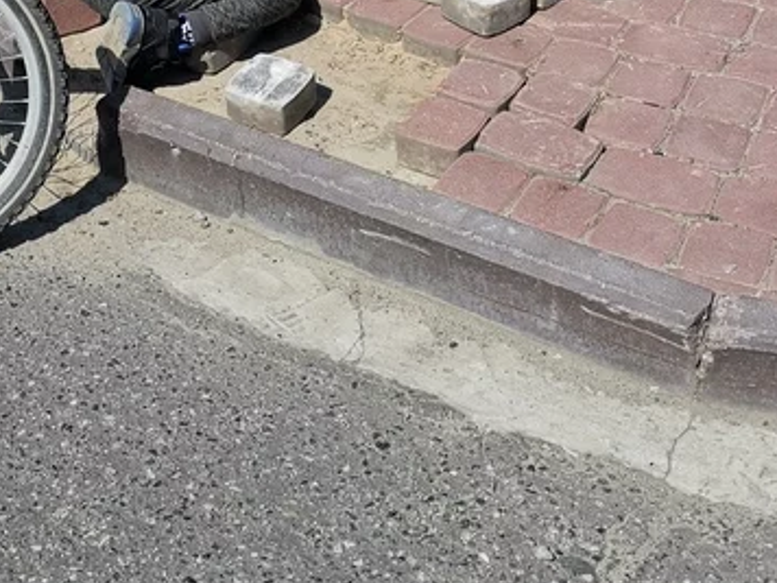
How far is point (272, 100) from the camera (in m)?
3.92
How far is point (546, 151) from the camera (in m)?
3.75
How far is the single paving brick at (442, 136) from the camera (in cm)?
377.4
